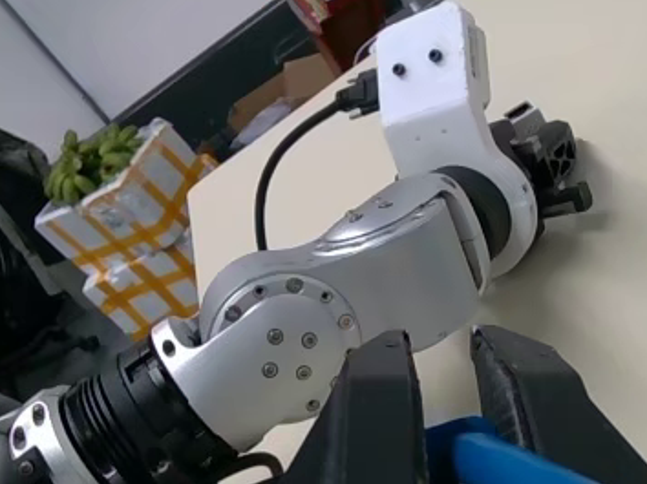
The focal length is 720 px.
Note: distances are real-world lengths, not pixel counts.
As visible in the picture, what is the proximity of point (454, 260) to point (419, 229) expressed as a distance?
0.067 feet

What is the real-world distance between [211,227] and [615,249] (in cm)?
43.2

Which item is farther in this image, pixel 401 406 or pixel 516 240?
pixel 516 240

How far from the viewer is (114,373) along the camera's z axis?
255 mm

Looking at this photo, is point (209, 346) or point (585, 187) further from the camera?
point (585, 187)

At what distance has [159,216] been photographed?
1519 millimetres

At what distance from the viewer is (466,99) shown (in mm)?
277

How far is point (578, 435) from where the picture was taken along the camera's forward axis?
0.067 meters

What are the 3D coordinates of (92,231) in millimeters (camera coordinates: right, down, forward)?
(-473, -20, 1520)

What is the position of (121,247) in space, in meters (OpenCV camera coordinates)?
(-0.421, 0.014, 1.546)

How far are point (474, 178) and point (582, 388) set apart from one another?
8.77 inches

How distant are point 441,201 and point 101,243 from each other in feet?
4.543

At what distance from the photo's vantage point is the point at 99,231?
4.980ft

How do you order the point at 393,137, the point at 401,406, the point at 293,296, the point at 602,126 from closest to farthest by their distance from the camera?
1. the point at 401,406
2. the point at 293,296
3. the point at 393,137
4. the point at 602,126

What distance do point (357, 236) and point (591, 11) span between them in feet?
1.120

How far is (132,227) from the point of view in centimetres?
149.8

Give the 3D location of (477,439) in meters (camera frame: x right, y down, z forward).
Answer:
(0.016, 0.021, 0.073)

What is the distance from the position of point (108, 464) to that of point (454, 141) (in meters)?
0.175

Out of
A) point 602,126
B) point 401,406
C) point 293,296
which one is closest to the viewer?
point 401,406

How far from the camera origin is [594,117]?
39.8 centimetres

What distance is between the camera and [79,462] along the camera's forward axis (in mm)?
242

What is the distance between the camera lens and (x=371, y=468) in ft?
0.206

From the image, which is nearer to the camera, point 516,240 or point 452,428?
point 452,428
